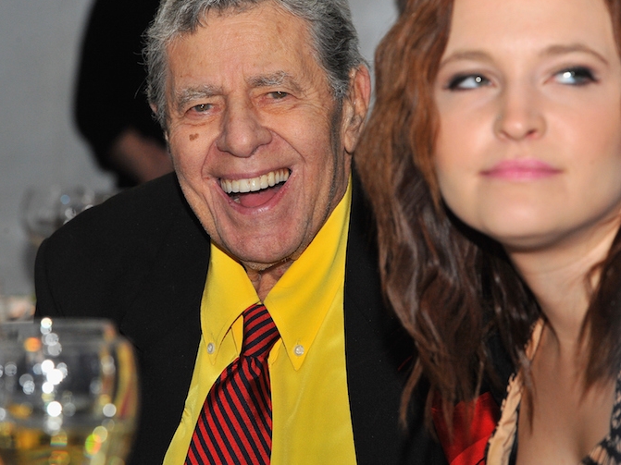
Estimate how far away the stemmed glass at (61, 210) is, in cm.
279.9
